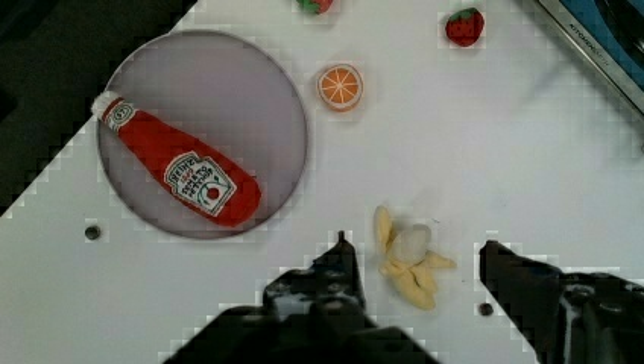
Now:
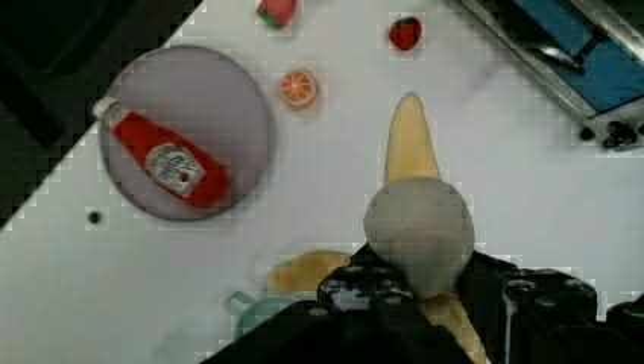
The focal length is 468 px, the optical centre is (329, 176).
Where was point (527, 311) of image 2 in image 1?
on the gripper
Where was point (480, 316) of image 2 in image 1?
on the gripper
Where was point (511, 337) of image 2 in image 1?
on the gripper
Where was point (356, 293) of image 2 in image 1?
on the gripper
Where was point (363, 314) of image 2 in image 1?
on the gripper
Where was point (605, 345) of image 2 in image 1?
on the gripper
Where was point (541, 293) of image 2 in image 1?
on the gripper
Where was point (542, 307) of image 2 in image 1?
on the gripper
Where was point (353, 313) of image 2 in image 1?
on the gripper
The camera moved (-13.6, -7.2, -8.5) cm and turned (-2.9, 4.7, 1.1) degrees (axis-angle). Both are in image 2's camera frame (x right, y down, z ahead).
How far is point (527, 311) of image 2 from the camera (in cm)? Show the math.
Same point in image 1: it moves with the camera, so can't triangulate
Depth ~ 11.8 cm
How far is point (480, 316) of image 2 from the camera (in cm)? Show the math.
Same point in image 1: it moves with the camera, so can't triangulate
Depth ~ 14.4 cm
